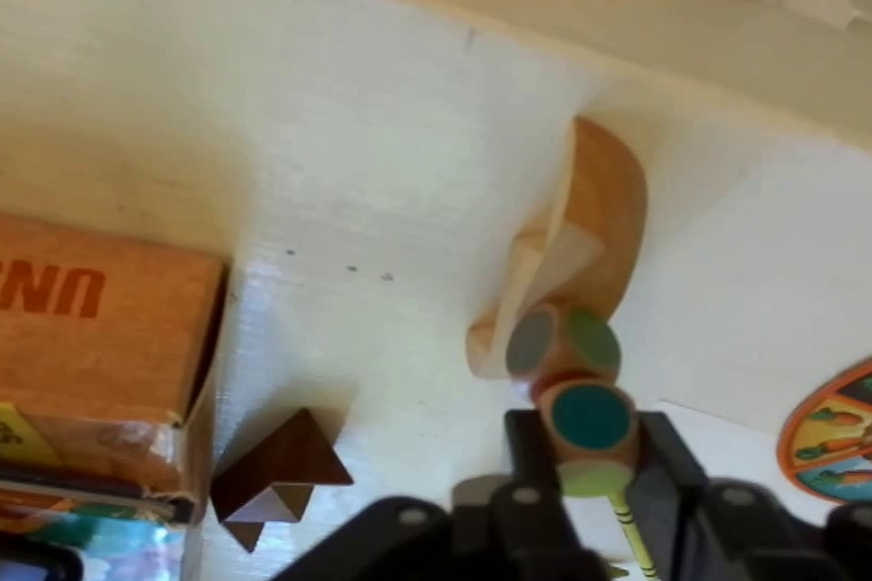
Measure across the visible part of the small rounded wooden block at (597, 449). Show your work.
Physical size ≈ 2.5 cm
Edges: (578, 378), (610, 494)
Size in the image = sqrt((610 - 578)^2 + (494 - 378)^2) = 120 px
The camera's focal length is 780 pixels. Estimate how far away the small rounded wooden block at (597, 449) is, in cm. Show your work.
Distance from the camera = focal length * physical size / size in the image = 780 * 2.5 / 120 = 16.2 cm
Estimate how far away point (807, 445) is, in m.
0.256
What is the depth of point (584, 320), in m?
0.171
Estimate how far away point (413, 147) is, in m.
0.172
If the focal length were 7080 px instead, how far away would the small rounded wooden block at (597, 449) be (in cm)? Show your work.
Distance from the camera = focal length * physical size / size in the image = 7080 * 2.5 / 120 = 147.5 cm
